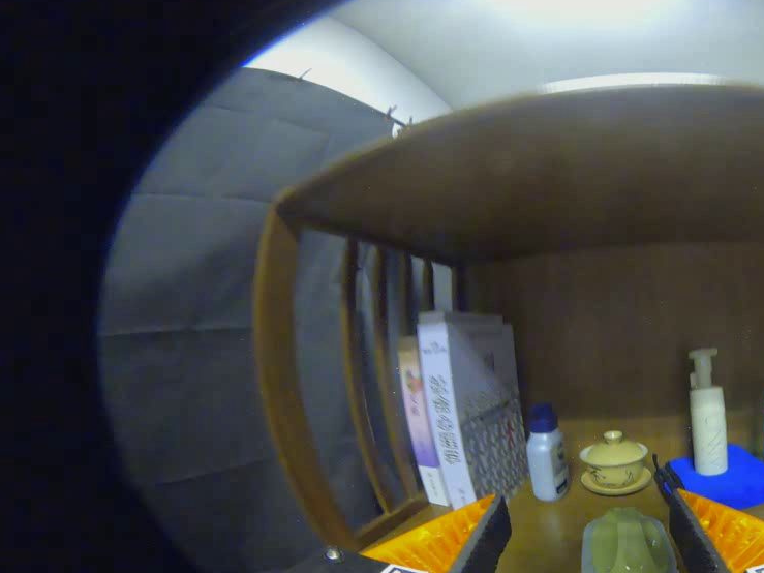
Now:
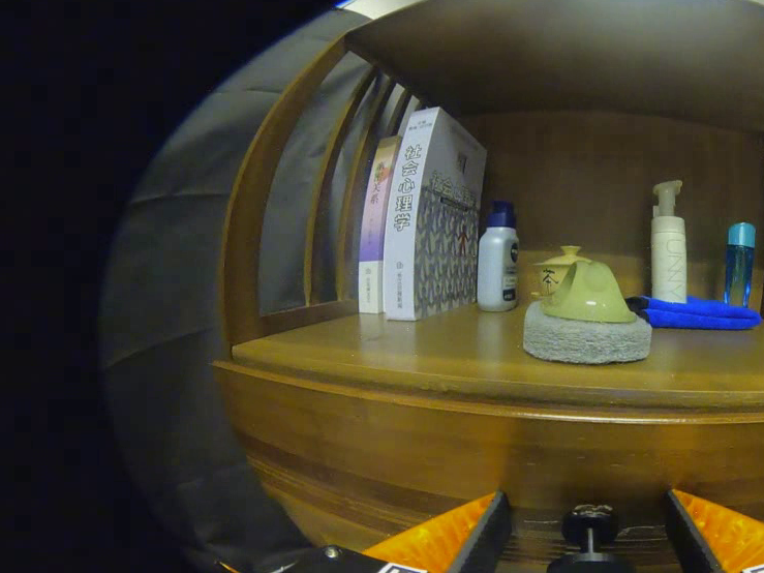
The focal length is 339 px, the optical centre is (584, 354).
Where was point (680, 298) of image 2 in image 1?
[721, 467]
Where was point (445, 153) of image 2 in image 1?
[469, 365]
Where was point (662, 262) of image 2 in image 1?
[702, 436]
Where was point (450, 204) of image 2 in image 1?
[489, 415]
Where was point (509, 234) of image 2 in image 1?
[552, 439]
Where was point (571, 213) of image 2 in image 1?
[609, 375]
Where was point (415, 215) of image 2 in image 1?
[462, 451]
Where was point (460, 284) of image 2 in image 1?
[515, 473]
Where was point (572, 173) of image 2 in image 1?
[603, 330]
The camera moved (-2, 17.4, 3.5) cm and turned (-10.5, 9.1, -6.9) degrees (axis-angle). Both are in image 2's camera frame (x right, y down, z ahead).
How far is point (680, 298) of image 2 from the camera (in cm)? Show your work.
Match in image 1: (721, 467)
Lens distortion: too large to triangulate
Depth by eye ≈ 38.7 cm
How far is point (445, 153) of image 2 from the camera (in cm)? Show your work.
Match in image 1: (469, 365)
Lens distortion: too large to triangulate
Depth by eye ≈ 26.1 cm
